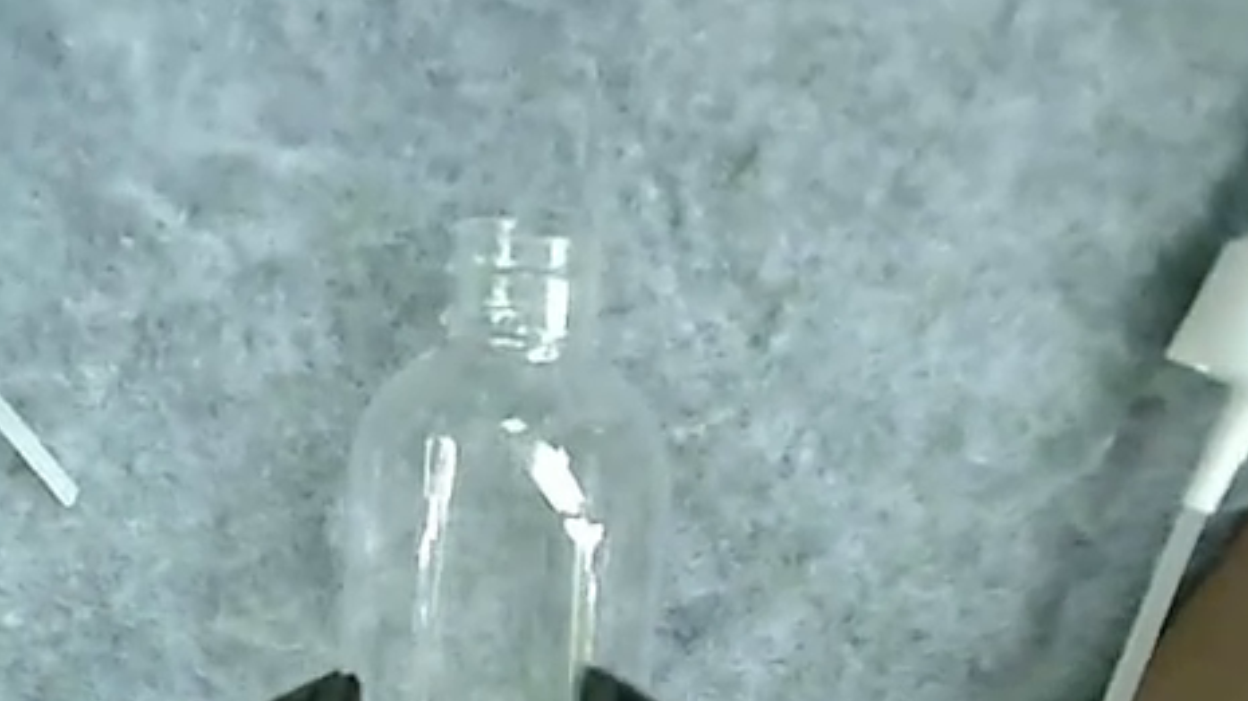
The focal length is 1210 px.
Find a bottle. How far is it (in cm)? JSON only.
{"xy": [511, 463], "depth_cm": 16.1}
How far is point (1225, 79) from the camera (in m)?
0.16
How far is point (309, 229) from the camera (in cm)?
16.1
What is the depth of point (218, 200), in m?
0.16
